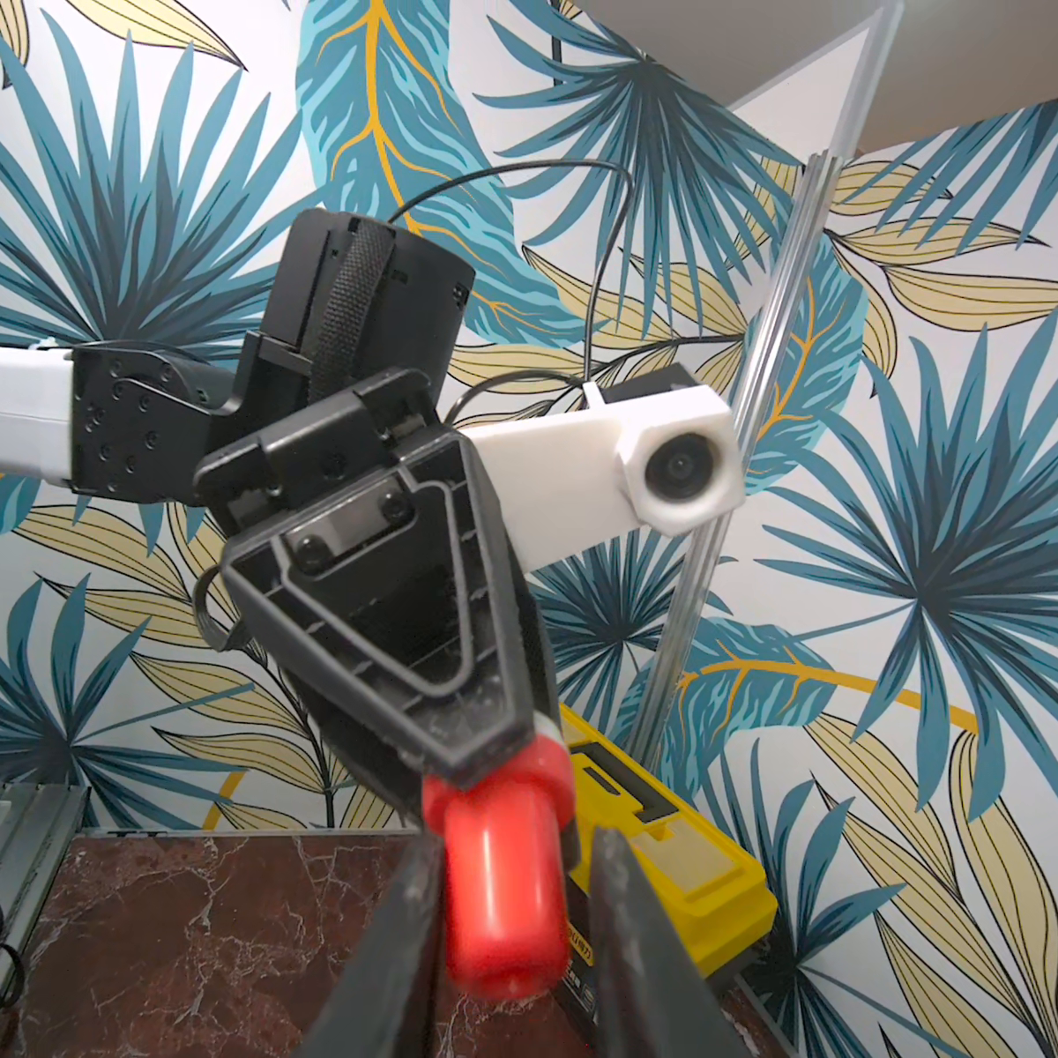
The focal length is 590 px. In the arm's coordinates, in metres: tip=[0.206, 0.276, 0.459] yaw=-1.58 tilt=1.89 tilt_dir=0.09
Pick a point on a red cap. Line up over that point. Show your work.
Red cap: at (502, 821)
Going straight down, the gripper lands at: (519, 859)
Error right in the image ≈ -0.005 m
Error up in the image ≈ -0.005 m, ignoring height (the point only appears above the landing spot because of the viewpoint)
Image right, in the arm's axes = (cos(yaw), sin(yaw)) = (cos(-1.58), sin(-1.58)) = (-0.009, -1.000)
Image up, in the arm's axes = (-sin(yaw), cos(yaw)) = (1.000, -0.009)
Move = error right × image right + error up × image up = -0.005 × (-0.009, -1.000) + (-0.005) × (1.000, -0.009) = (-0.005, 0.005) m
Target = tip + move = (0.206, 0.276) + (-0.005, 0.005) = (0.201, 0.281) m
Length of the move = √((-0.005)² + 0.005²) = 0.007 m
Lined up already (within 0.02 m)? 0.007 < 0.02, so yes
